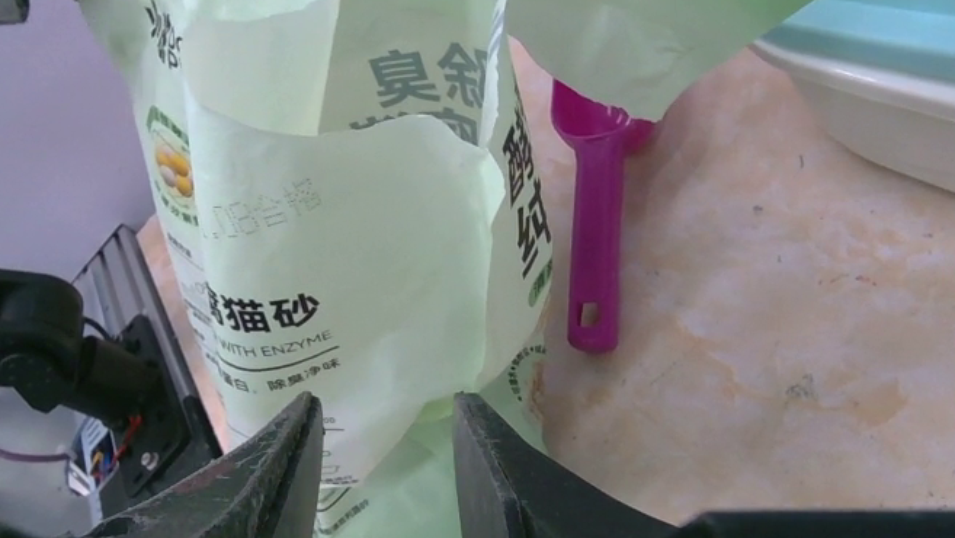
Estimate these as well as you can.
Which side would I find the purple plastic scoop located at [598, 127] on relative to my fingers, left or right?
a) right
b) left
a
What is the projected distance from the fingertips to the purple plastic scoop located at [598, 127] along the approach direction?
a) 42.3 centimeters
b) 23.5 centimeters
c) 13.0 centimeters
b
